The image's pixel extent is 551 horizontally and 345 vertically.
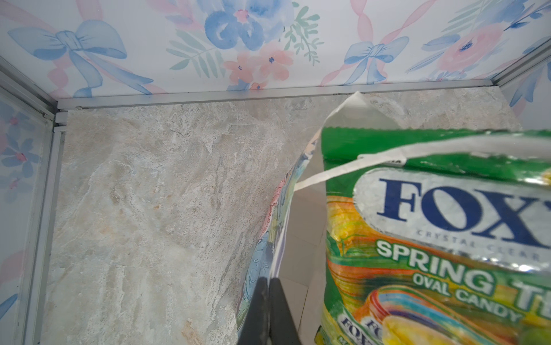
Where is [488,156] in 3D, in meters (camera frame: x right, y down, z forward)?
(0.090, -0.008, 0.080)

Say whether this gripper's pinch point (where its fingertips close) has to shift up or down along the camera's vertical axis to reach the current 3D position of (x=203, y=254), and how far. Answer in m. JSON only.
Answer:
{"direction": "down", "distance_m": 0.072}

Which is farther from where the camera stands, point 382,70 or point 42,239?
point 382,70

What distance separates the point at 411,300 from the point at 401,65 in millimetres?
573

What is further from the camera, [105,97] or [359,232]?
[105,97]

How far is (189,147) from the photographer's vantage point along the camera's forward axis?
37.9 cm

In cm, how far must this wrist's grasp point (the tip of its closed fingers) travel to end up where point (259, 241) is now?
25.2

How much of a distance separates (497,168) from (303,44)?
39.0 centimetres

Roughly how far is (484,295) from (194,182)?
1.200ft

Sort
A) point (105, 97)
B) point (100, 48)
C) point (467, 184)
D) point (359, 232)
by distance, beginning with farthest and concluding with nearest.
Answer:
point (105, 97), point (100, 48), point (359, 232), point (467, 184)

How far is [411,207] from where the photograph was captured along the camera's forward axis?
9.2 centimetres

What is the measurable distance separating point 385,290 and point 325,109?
415mm

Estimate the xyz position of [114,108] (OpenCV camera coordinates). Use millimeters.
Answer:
(-307, -125, 378)

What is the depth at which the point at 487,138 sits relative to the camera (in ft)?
0.26

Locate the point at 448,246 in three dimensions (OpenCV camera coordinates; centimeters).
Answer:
(7.8, 2.9, 8.5)

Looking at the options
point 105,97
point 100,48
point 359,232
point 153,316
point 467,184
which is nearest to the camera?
point 467,184

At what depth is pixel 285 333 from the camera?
0.06 meters

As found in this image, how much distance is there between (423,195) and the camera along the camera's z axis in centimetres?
9.0

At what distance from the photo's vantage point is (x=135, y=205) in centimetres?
33.4

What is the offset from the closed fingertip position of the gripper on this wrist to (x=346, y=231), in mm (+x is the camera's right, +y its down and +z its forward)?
(44, -22, 16)

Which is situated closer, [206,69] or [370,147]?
[370,147]

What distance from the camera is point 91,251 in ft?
1.00

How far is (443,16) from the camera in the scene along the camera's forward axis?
38.8cm

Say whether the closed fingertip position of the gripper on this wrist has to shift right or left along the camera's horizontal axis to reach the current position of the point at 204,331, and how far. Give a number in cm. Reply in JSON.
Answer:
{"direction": "left", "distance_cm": 10.2}

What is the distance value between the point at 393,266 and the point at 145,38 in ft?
1.41

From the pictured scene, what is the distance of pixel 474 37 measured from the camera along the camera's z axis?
1.485 feet

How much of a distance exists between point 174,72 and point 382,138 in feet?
1.36
